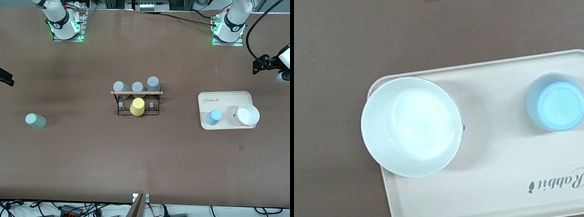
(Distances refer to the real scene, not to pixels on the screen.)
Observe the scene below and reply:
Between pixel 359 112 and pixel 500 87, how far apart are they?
7.39 inches

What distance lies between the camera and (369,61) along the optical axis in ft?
1.870

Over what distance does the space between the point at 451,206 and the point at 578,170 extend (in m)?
0.182

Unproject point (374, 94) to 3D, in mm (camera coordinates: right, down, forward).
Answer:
(-72, -15, 509)

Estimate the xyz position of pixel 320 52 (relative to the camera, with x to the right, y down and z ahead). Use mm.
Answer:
(-147, -68, 578)

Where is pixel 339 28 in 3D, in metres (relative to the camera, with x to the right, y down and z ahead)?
(-0.121, -0.099, 0.572)

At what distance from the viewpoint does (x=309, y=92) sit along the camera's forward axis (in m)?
0.585

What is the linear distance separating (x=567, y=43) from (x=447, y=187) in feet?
0.821

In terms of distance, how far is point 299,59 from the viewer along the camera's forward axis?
0.583 m

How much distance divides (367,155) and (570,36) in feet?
1.022

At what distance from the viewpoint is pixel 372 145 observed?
0.512 metres

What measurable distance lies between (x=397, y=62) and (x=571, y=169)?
0.883 feet

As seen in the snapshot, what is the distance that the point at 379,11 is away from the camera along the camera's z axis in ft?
1.848

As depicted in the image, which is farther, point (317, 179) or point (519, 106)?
point (317, 179)

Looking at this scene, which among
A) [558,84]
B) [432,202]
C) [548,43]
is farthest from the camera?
[432,202]

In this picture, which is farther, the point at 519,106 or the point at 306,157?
the point at 306,157

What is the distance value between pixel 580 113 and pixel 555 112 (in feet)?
0.093

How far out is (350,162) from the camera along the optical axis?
1.916ft

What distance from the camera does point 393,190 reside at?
576 millimetres

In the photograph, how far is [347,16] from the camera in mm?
570

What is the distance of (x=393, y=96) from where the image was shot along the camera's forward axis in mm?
530

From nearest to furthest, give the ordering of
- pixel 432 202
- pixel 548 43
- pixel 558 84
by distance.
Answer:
1. pixel 558 84
2. pixel 548 43
3. pixel 432 202

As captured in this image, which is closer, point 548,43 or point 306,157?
point 548,43
